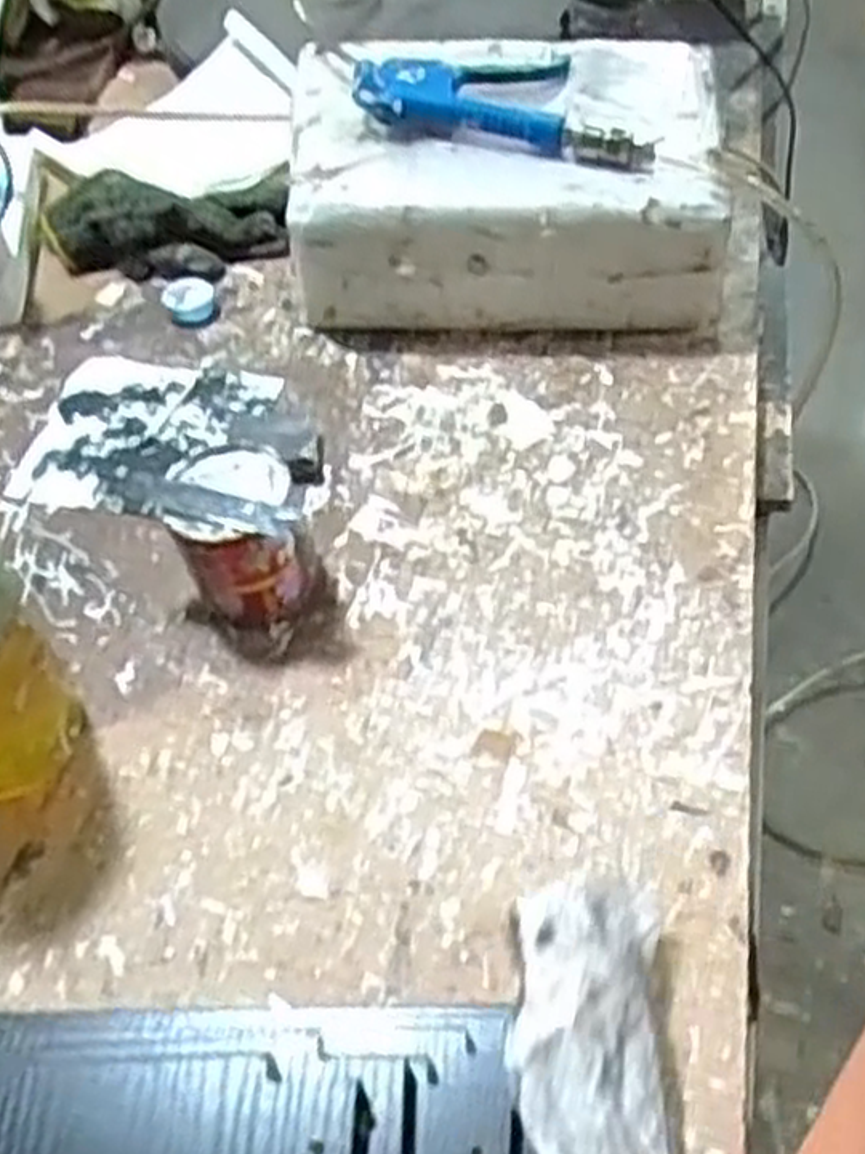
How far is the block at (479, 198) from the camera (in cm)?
83.0
